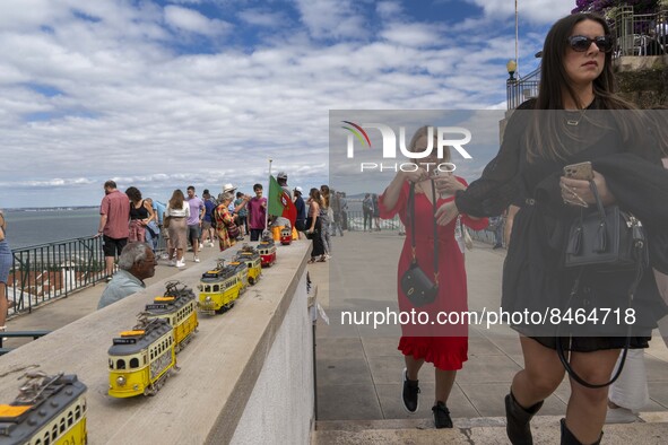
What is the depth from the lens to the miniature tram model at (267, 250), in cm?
340.0
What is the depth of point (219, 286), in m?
1.967
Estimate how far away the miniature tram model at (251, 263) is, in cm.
273.8
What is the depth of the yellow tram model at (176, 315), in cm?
155.3
